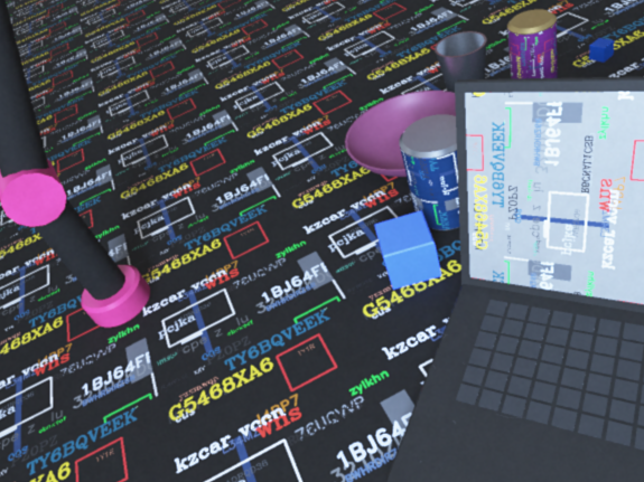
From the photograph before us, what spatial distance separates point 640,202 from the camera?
0.456 metres

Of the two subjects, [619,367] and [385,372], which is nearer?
[619,367]

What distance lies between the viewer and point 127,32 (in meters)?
1.481

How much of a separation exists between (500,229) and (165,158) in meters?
0.613

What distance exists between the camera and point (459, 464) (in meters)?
0.449

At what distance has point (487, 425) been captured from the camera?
465mm

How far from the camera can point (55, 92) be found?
1321mm

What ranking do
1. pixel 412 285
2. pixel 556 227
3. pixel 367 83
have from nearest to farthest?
pixel 556 227 → pixel 412 285 → pixel 367 83

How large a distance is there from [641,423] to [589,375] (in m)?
0.051

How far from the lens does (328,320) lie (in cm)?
60.6

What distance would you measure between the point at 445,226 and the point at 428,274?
0.071 metres

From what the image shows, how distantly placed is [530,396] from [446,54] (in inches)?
20.34

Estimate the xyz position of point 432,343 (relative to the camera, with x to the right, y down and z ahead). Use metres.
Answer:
(0.105, 0.098, 0.550)

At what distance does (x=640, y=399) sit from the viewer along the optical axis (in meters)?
0.446

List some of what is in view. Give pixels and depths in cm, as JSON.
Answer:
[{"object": "block", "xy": [602, 49], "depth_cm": 78.7}, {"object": "cube", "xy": [408, 249], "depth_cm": 57.5}, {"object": "can", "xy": [432, 169], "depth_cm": 59.0}, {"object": "cup", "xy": [463, 63], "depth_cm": 76.4}]

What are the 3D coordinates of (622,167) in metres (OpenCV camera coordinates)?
(0.233, -0.057, 0.450)

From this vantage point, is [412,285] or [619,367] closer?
[619,367]

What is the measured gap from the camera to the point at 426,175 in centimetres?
59.8
